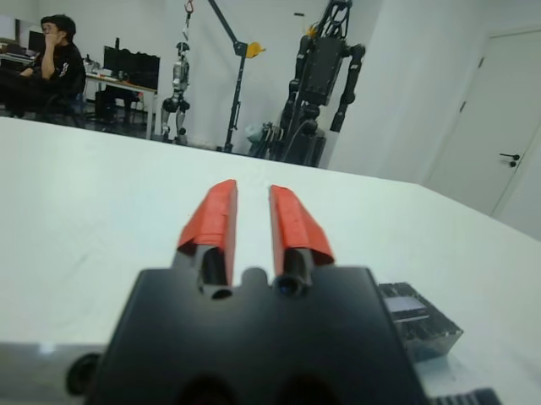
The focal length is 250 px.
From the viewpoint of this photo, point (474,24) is 2.4 meters away.
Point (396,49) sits 2.4 meters from the camera.
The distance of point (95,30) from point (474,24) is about 4.3 meters.
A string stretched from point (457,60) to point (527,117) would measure 0.9 meters.
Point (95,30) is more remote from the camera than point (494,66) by 0.8 meters.
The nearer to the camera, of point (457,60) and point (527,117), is point (527,117).
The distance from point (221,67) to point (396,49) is 1.8 meters.
